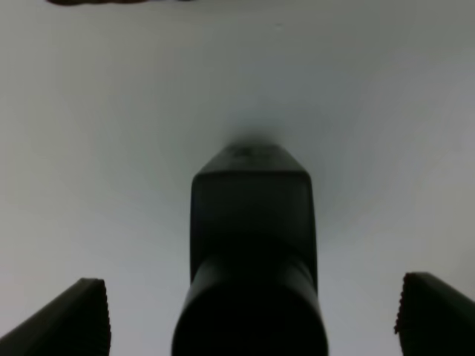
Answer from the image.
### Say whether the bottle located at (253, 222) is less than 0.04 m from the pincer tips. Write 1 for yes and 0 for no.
1

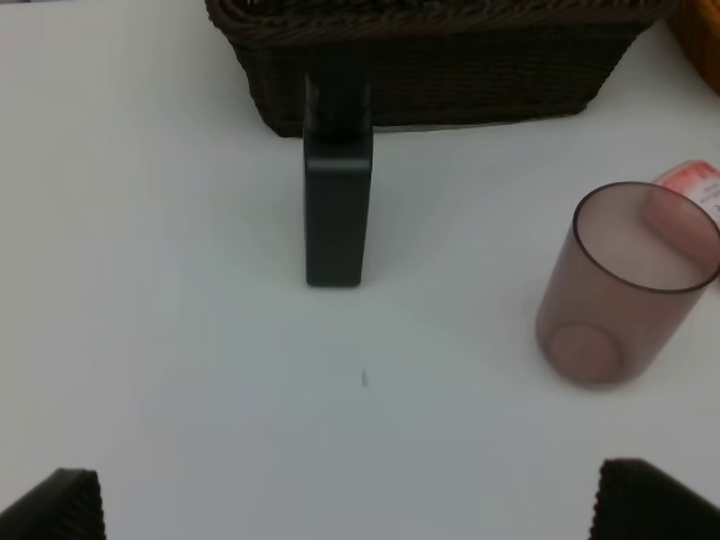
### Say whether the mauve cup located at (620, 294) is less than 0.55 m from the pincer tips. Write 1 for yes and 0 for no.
1

